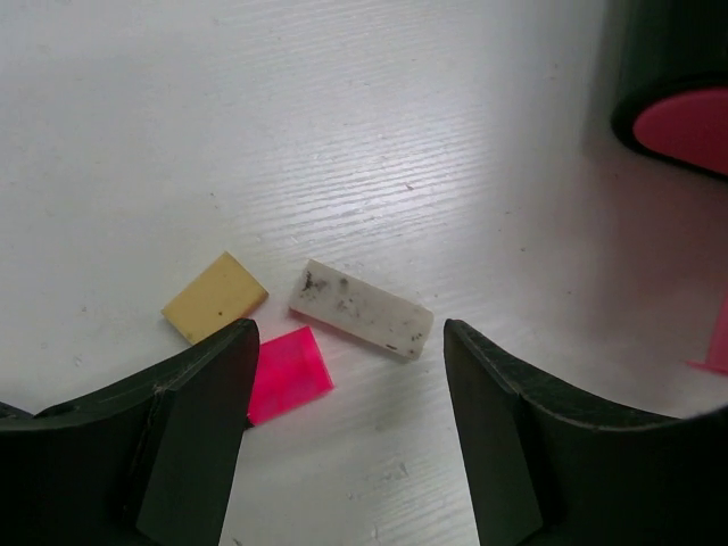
**Give an estimate of the distance between the yellow slab at (214,296) and the spot at pixel (126,81).**
Approx. 9.3 centimeters.

**Depth estimate for the pink square at (287,373), please.**
Approx. 15.8 centimeters.

**i need the depth for the smudged white eraser at (361,311)**
Approx. 17.0 centimeters.

**Please determine whether the spot at pixel (156,496) is closer to the camera than the spot at pixel (201,72).**
Yes.

